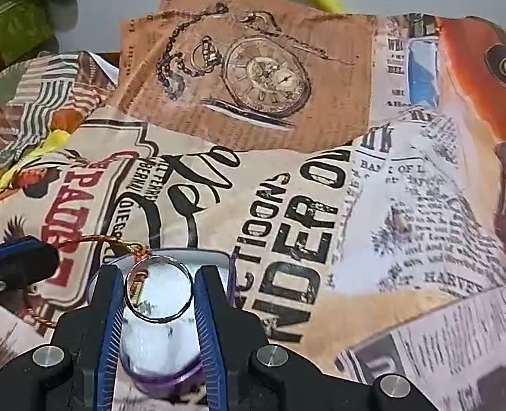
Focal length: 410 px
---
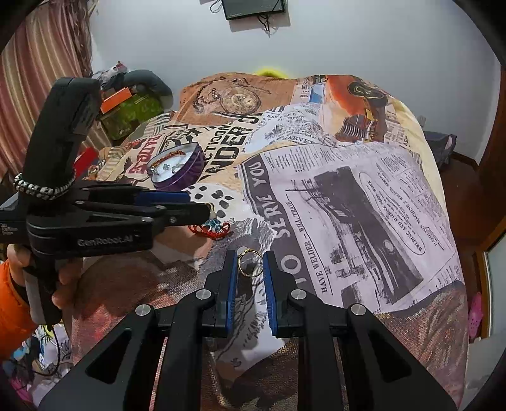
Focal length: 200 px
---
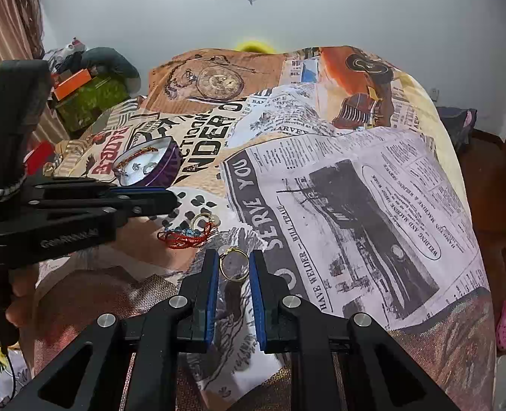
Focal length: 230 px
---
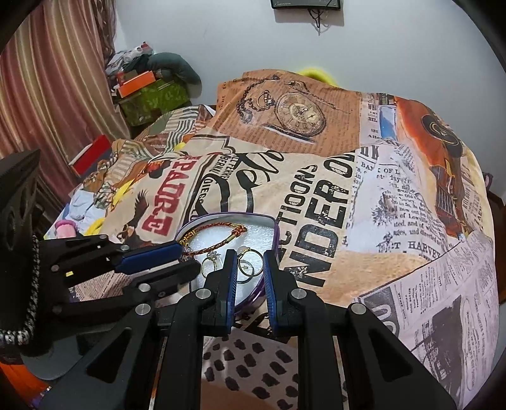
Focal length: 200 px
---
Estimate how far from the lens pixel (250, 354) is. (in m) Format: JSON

{"value_m": 0.108}

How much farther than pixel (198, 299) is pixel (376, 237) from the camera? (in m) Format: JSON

{"value_m": 0.091}

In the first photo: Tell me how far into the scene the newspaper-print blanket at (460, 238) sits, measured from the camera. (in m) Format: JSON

{"value_m": 0.281}

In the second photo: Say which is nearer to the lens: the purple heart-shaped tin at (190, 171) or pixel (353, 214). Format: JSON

{"value": "pixel (353, 214)"}

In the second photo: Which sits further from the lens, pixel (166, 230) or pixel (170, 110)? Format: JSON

{"value": "pixel (170, 110)"}

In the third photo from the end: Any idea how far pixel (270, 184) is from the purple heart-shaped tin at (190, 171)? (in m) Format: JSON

{"value_m": 0.127}

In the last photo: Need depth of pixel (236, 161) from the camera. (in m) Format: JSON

{"value_m": 0.298}

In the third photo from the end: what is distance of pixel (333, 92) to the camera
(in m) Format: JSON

{"value_m": 0.538}

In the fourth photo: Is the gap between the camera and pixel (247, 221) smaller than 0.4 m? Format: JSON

{"value": true}

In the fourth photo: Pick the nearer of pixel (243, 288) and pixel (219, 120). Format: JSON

{"value": "pixel (243, 288)"}

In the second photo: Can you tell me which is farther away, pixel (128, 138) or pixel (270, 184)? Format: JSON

{"value": "pixel (128, 138)"}

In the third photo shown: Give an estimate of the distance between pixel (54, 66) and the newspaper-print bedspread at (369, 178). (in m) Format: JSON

{"value_m": 1.962}

